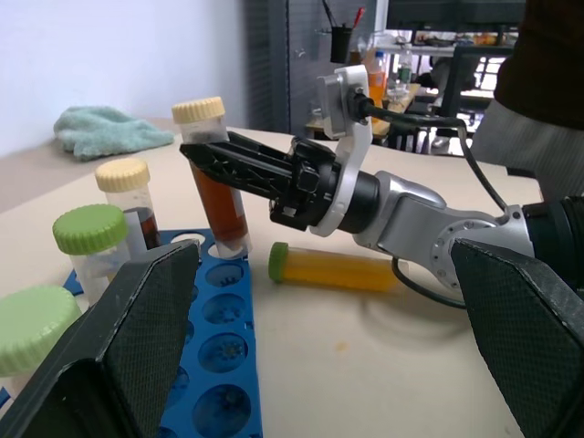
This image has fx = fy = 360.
[request] Before the grasp: does the green-capped yellow tube fit within a 0.6 inches grip aperture?
[reply] nope
[request] How far is the green-capped yellow tube from me, looking through this camera? [inches] No need to be exact.
[reply] It's about 12 inches away.
[request] What size is the green-capped yellow tube along its longest edge? [inches] No need to be exact.
[reply] Estimated 4 inches.
